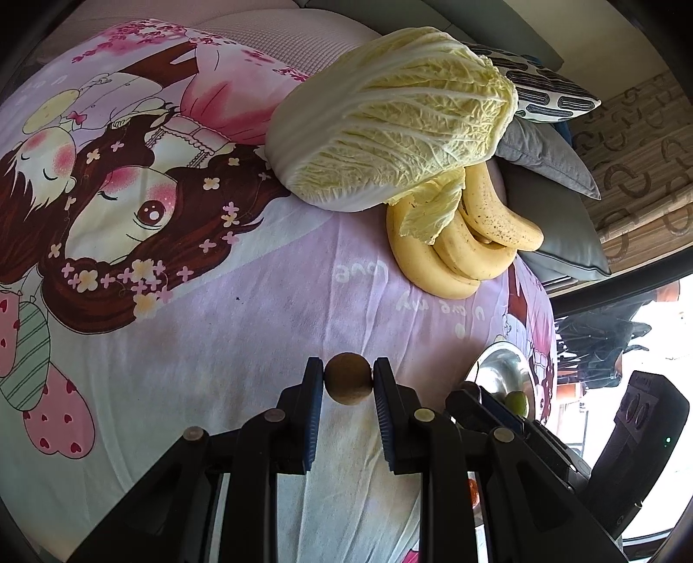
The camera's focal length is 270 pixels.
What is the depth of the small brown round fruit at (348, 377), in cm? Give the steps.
Actual size: about 2.6 cm
Endpoints: (348, 352), (348, 405)
Apparent size = 405 - 352 = 53 px
Distance from the camera = focal length * actual size / apparent size = 270 * 2.6 / 53 = 13.2 cm
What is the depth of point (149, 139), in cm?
13.9
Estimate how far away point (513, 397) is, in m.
0.285
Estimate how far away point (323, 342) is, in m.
0.188
